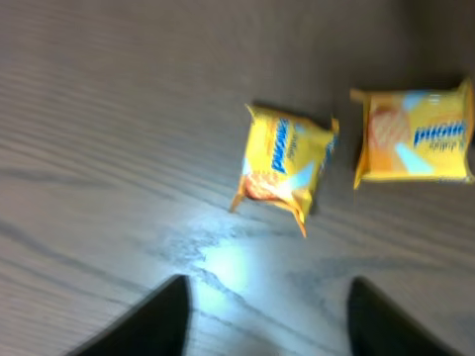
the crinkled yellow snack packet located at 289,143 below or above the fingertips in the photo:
above
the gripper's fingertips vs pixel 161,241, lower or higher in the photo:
lower
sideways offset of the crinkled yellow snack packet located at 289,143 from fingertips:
1.3 cm right
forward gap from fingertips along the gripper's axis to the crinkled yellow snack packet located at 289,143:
10.5 cm
